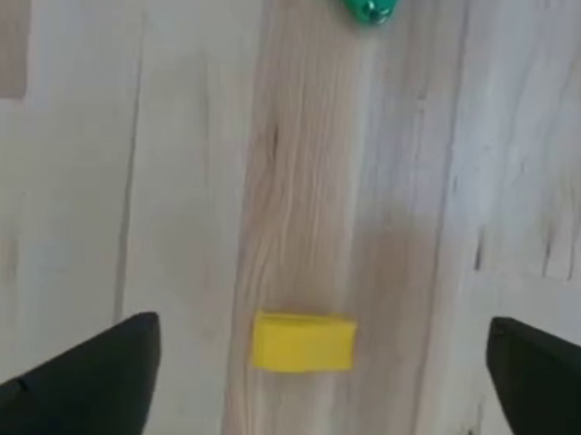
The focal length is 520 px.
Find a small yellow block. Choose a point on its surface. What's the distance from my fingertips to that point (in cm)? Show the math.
Where the fingertips would meet: pixel (327, 335), depth ≈ 10.9 cm
Small yellow block: pixel (304, 341), depth ≈ 18.8 cm
Ahead = object depth - fingertip depth = 18.8 - 10.9 = 7.9 cm
Right of the fingertips ≈ -0.1 cm
Down from the fingertips ≈ 1.6 cm
Distance = sqrt(ahead^2 + right^2 + down^2) = sqrt(7.9^2 + (-0.1)^2 + 1.6^2) = 8.1 cm
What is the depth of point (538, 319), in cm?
20.4
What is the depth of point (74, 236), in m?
0.202
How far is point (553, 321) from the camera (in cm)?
20.4
